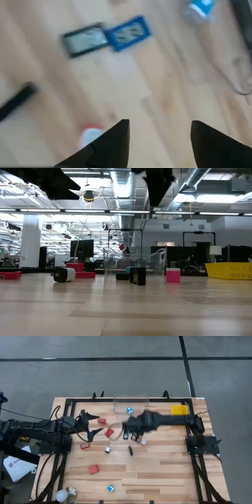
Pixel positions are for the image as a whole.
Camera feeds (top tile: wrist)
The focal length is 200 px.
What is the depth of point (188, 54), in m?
0.356
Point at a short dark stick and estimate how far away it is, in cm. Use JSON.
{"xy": [10, 103], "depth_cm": 23.8}
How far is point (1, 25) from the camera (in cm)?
25.7
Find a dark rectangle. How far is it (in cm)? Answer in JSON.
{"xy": [84, 39], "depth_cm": 28.2}
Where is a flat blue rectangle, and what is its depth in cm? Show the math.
Location: (129, 32)
Edge pixels: (108, 42), (146, 25)
Span in pixels = √((146 − 108)² + (42 − 25)²) = 42 px
Actual span ≈ 6.6 cm
Depth = focal length × actual span ÷ span in pixels = 200 × 6.6 ÷ 42 = 31.4 cm
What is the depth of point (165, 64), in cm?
34.2
